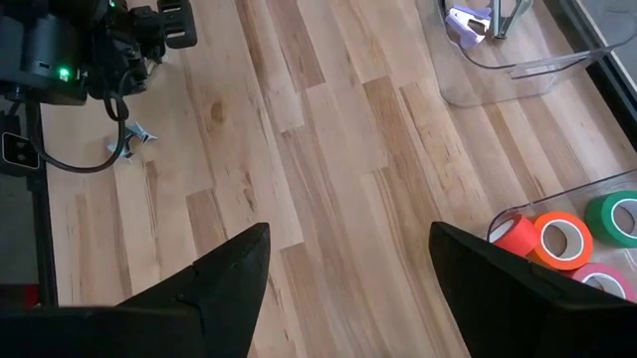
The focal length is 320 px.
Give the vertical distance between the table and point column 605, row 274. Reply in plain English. It's 3.0 centimeters up.
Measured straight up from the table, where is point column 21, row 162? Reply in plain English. It's 3.3 centimeters up.
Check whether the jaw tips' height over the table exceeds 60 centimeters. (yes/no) No
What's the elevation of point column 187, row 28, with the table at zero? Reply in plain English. It's 8.7 centimeters up.
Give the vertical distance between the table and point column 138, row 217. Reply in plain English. It's 0.0 centimeters up.
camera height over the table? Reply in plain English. It's 39.1 centimeters up.
